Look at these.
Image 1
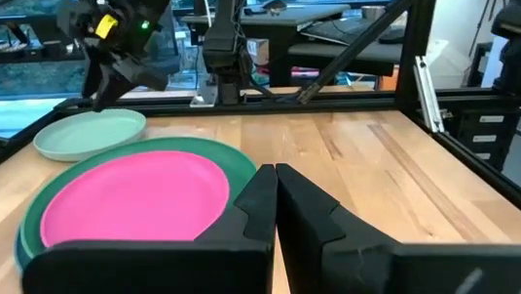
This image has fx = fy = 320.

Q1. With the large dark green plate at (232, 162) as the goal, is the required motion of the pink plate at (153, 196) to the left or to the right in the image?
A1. Right.

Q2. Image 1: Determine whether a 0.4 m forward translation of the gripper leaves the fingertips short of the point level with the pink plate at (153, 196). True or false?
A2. False.

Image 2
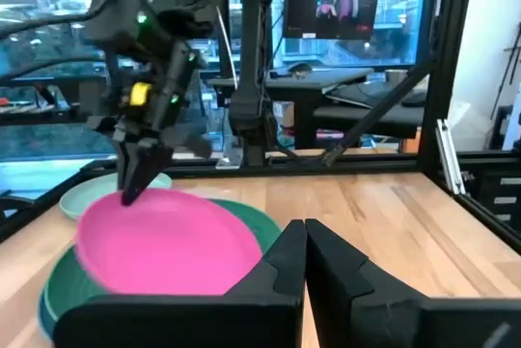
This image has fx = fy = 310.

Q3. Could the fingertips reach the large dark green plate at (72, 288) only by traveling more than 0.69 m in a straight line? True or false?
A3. False.

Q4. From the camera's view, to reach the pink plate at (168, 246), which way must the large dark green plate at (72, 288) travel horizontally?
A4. Right.

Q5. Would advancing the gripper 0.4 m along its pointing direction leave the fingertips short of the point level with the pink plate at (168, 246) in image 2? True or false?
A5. False.

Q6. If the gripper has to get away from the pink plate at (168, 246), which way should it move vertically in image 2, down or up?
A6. Up.

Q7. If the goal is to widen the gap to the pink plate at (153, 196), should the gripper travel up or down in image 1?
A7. Up.

